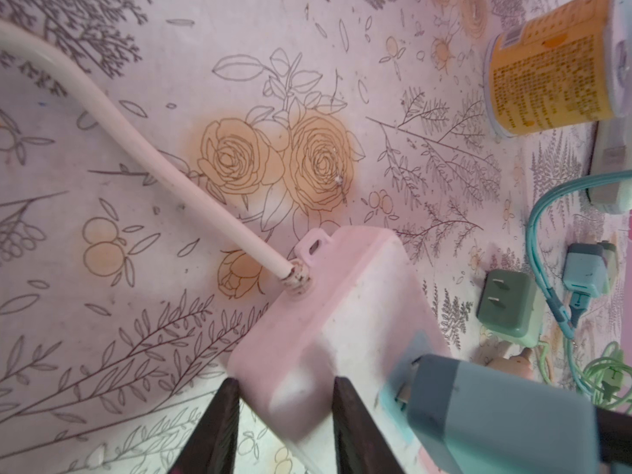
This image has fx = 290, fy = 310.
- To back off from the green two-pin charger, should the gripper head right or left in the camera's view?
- Left.
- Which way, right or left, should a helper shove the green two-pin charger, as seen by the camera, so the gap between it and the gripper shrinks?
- Left.
